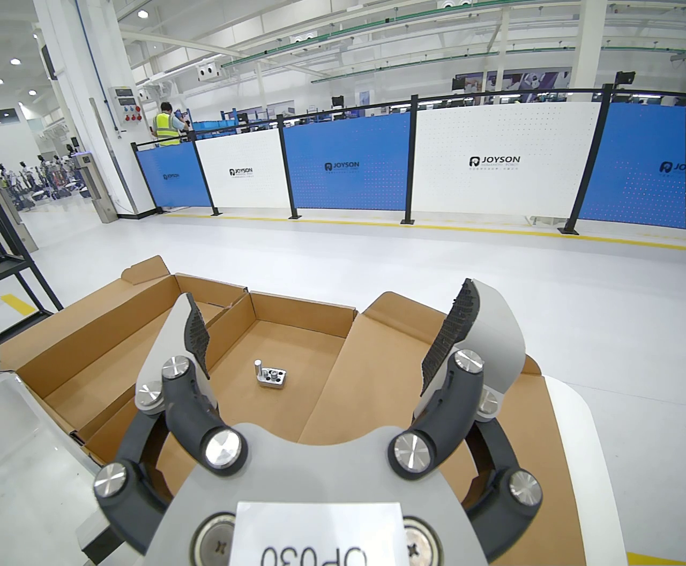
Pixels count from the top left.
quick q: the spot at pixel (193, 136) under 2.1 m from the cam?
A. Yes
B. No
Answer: B
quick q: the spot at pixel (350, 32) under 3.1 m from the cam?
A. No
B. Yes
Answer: A
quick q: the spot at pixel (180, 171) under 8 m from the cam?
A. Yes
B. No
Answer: A
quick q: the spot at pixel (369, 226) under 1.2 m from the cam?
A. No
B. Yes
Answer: A
